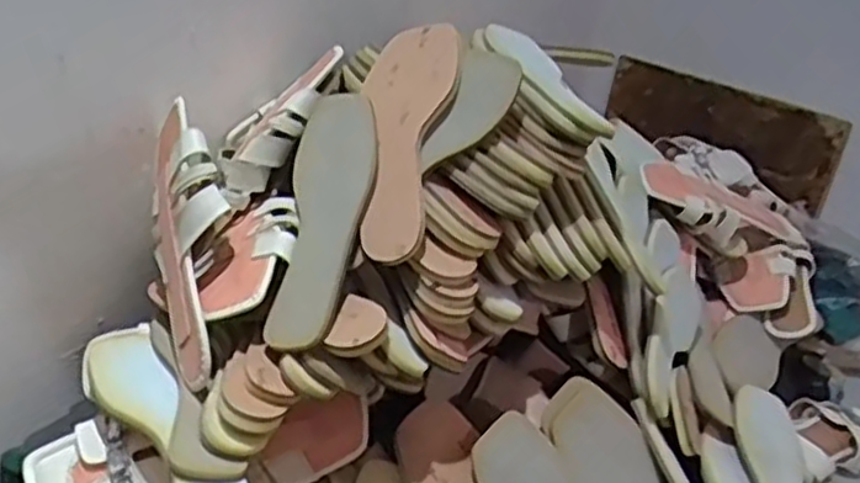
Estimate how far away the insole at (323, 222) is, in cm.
69.3
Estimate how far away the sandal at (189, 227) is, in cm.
69.9
